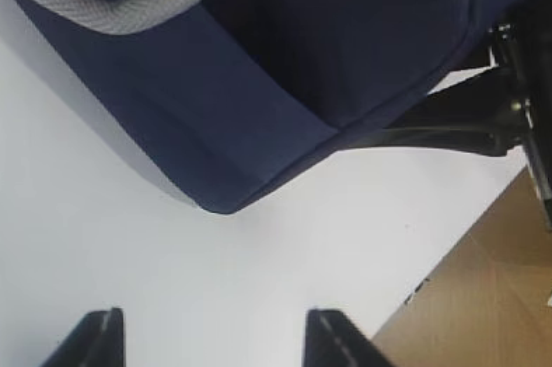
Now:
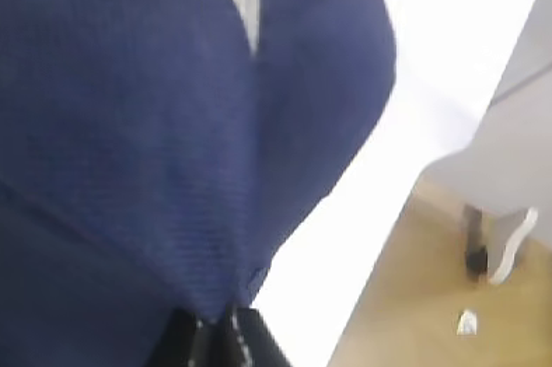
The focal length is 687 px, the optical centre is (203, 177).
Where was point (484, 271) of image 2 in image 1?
out of view
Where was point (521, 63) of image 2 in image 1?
out of view
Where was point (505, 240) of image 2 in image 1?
out of view
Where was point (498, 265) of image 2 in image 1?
out of view
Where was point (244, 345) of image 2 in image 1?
on the gripper
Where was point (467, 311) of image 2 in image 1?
out of view
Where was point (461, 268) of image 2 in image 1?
out of view
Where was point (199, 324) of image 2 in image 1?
on the gripper
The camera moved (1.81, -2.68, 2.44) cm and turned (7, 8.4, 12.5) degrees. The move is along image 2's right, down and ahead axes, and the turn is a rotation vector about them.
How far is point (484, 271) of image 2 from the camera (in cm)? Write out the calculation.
In image 1: out of view, so can't triangulate
Depth: about 168.4 cm
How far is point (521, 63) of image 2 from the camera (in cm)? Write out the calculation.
In image 1: out of view, so can't triangulate
Depth: about 117.9 cm
